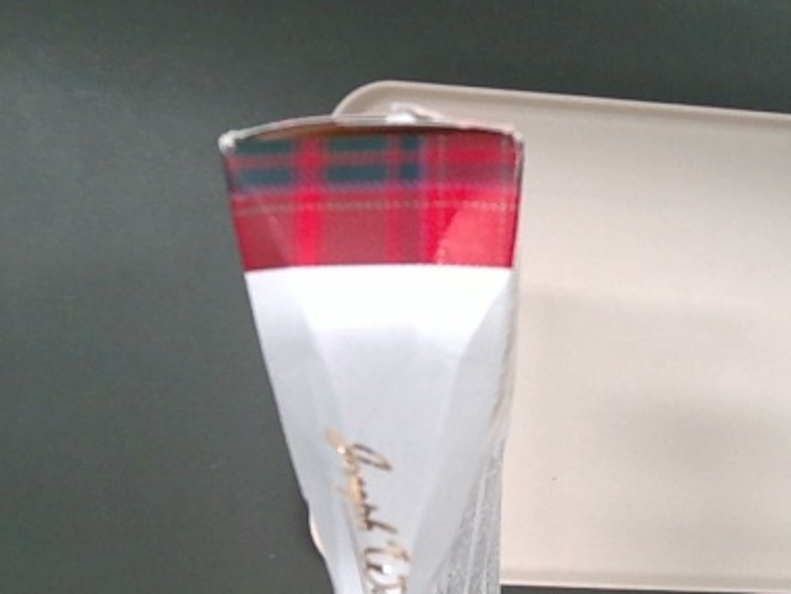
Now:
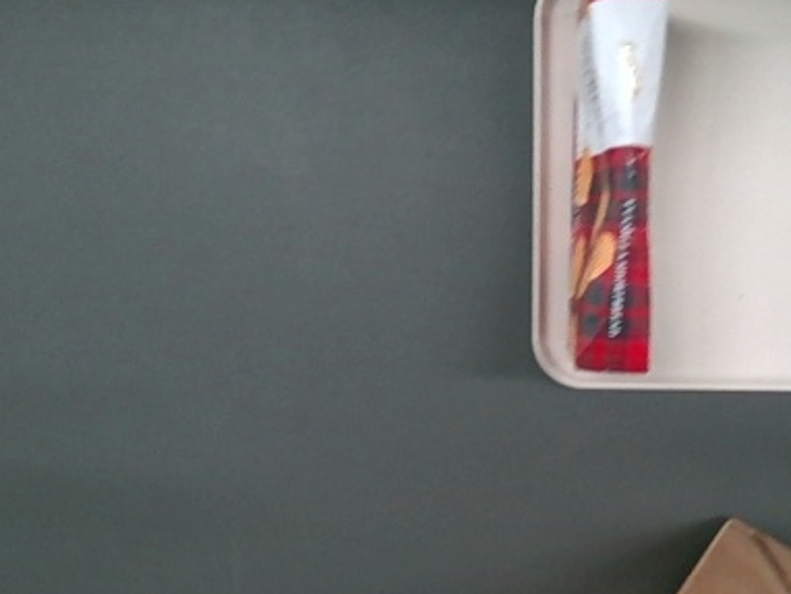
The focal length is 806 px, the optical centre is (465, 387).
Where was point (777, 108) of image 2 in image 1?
[602, 271]
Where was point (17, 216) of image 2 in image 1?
out of view
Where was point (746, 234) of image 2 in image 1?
[564, 410]
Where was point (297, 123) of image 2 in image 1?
[19, 237]
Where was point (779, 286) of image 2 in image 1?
[599, 469]
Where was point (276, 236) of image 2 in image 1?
out of view
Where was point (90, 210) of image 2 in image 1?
out of view
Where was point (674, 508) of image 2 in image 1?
out of view
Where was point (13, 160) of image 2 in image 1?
out of view
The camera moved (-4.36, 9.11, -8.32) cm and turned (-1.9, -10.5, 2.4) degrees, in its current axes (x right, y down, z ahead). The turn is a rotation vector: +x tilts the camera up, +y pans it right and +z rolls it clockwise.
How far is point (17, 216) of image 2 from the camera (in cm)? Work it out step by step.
Same point in image 1: out of view, so can't triangulate
Depth by eye ≈ 56.7 cm
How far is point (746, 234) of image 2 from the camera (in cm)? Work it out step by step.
Same point in image 1: (564, 410)
Lens distortion: small
Without the rotation = (564, 410) rotated by (1.9, 10.5, -2.4) degrees = (719, 376)
Shift in y = 376 - 234 = 142 px
Pixels from centre = 376 - 387 = -11 px
Depth = (focal length × move down - pixels from centre × move ahead) / shift = (806 × 9.11 - (-11) × (-8.32)) / 142 = (7342.66 - 91.52) / 142 = 7251.14 / 142 = 51.1 cm
